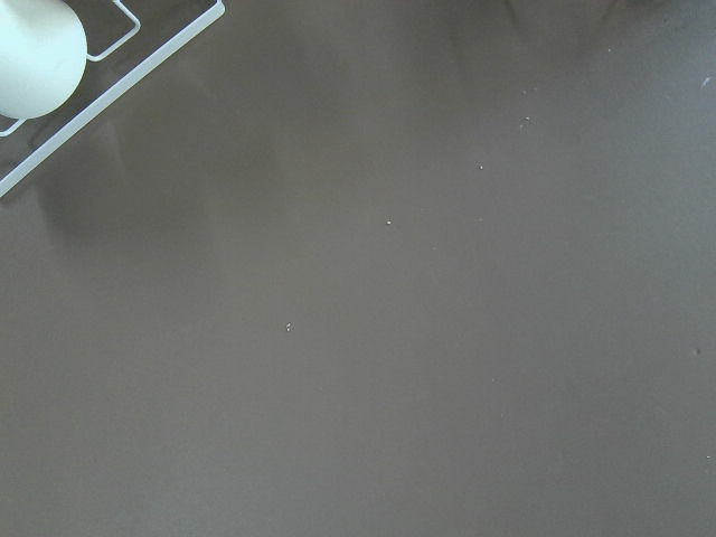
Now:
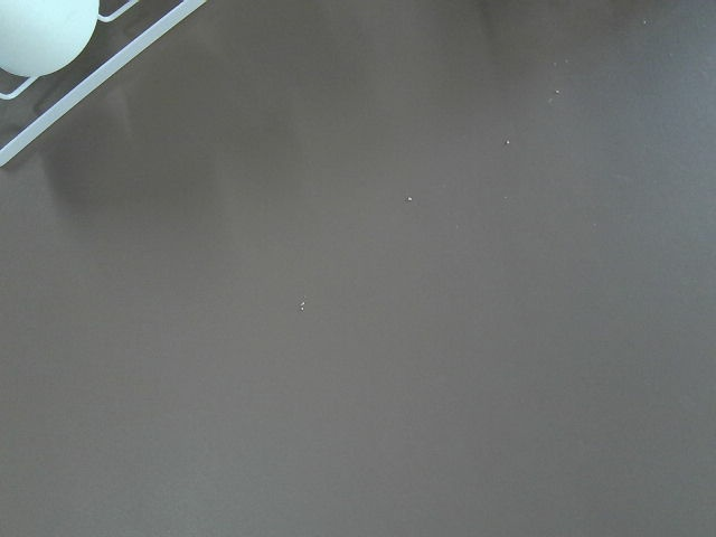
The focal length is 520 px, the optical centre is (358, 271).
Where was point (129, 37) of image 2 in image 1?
[118, 74]
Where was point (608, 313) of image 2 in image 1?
[581, 329]
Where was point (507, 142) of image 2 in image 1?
[481, 167]
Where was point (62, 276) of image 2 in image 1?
[57, 304]
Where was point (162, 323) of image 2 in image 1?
[154, 347]
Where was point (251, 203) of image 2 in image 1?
[237, 229]
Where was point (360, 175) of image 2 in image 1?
[342, 201]
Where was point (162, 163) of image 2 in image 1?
[152, 194]
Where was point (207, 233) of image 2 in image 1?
[196, 259]
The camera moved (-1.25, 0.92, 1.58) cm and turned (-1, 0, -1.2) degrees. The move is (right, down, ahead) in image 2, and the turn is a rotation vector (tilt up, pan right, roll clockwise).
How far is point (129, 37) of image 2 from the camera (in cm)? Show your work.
Same point in image 1: (118, 74)
Lens distortion: small
Without the rotation = (118, 74) rotated by (1, 0, 1.2) degrees = (121, 59)
Parallax in y = 59 − 37 = 22 px
Pixels from centre = 59 − 271 = -212 px
Depth = (focal length × move down − pixels from centre × move ahead) ÷ parallax = (520 × 0.92 − (-212) × 1.58) ÷ 22 = (478.4 − (-334.96)) ÷ 22 = 813.36 ÷ 22 = 37.0 cm
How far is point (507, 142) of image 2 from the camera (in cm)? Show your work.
Same point in image 1: (481, 167)
Lens distortion: small
Without the rotation = (481, 167) rotated by (1, 0, 1.2) degrees = (484, 160)
Parallax in x = 484 − 507 = -23 px
Pixels from centre = 484 − 358 = 126 px
Depth = (focal length × move right − pixels from centre × move ahead) ÷ parallax = (520 × (-1.25) − 126 × 1.58) ÷ (-23) = (-650 − 199.08) ÷ (-23) = -849.08 ÷ (-23) = 36.9 cm
